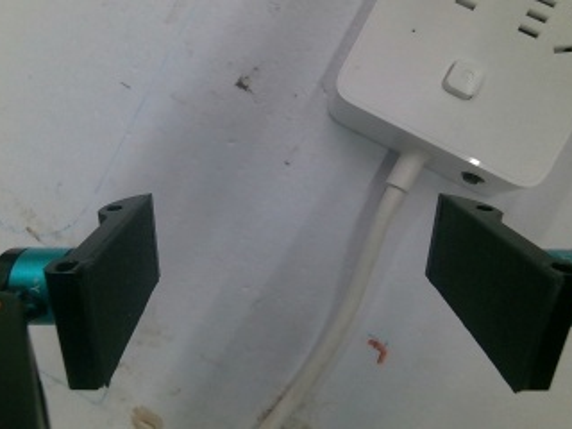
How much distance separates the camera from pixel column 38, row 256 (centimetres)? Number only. 7.8
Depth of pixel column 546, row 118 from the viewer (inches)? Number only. 5.8
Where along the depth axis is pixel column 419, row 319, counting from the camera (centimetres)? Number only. 17.6
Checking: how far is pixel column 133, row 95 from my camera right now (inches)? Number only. 7.3
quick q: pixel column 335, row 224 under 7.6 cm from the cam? nope
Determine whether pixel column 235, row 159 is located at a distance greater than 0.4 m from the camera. nope
